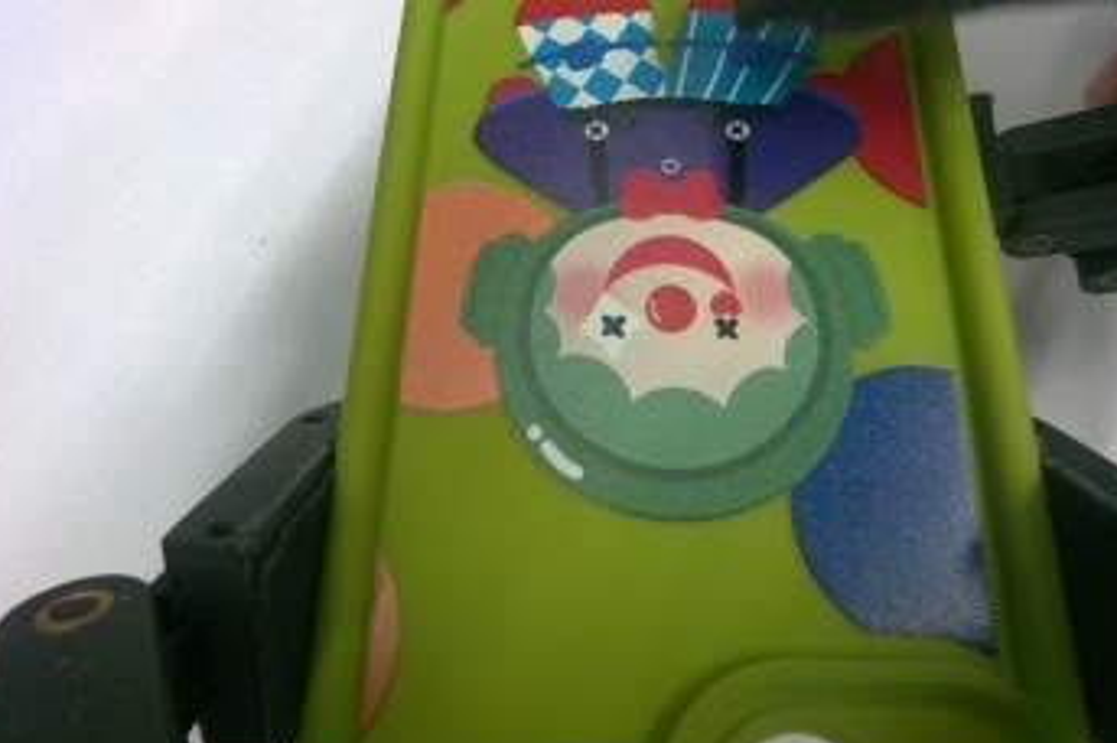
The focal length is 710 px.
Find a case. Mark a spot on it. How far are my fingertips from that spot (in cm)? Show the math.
Where the fingertips would meet: pixel (660, 431), depth ≈ 11.2 cm
Case: pixel (672, 539), depth ≈ 7.1 cm
Forward = object depth - fingertip depth = 7.1 - 11.2 = -4.1 cm
Right of the fingertips ≈ -0.3 cm
Down from the fingertips ≈ 0.9 cm
Straight-line distance = √(forward² + right² + down²) = √((-4.1)² + (-0.3)² + 0.9²) = 4.2 cm
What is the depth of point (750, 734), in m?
0.07
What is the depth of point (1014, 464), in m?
0.07
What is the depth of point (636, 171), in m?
0.08
